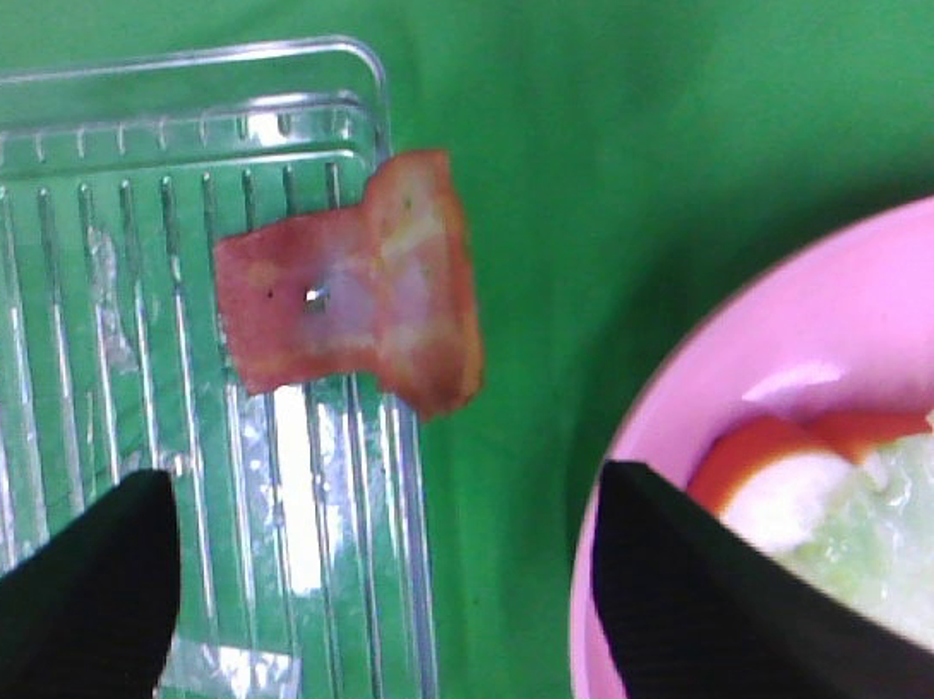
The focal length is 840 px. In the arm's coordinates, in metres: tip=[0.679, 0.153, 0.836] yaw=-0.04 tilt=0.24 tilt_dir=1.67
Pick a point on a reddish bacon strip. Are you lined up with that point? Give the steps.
Reddish bacon strip: at (353, 281)
Where the gripper would land: (387, 375)
Gap right in the image ≈ -0.010 m
Gap up in the image ≈ 0.025 m
Image right, in the arm's axes = (cos(yaw), sin(yaw)) = (cos(-0.04), sin(-0.04)) = (0.999, -0.040)
Image up, in the arm's axes = (-sin(yaw), cos(yaw)) = (0.040, 0.999)
Move = gap right * image right + gap up * image up = -0.010 * (0.999, -0.040) + 0.025 * (0.040, 0.999) = (-0.009, 0.025) m
New position = tip + move = (0.679, 0.153) + (-0.009, 0.025) = (0.670, 0.178) m
Length of the move = sqrt((-0.009)^2 + 0.025^2) = 0.027 m
Lined up (within 0.02 m)? 0.027 >= 0.02, so no
